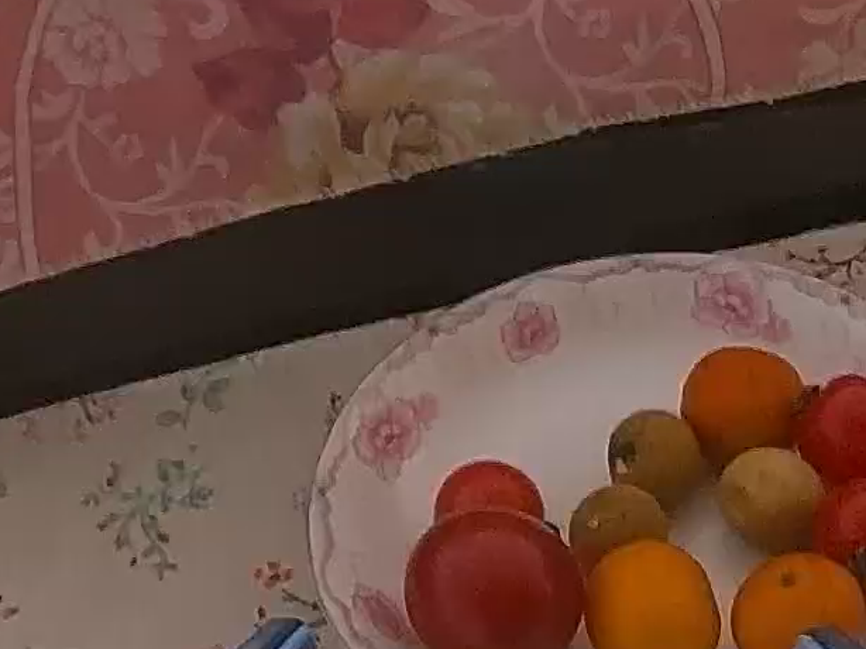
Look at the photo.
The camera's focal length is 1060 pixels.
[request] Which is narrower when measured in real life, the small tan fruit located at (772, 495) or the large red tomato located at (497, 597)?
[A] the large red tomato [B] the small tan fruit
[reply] B
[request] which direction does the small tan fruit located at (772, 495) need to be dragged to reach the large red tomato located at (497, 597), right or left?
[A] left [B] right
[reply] A
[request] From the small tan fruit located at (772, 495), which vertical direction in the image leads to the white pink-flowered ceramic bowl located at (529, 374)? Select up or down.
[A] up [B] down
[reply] A
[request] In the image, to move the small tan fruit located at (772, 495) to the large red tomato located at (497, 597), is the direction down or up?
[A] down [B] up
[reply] A
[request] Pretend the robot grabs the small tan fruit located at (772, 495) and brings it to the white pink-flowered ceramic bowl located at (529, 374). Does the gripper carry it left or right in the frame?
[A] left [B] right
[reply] A
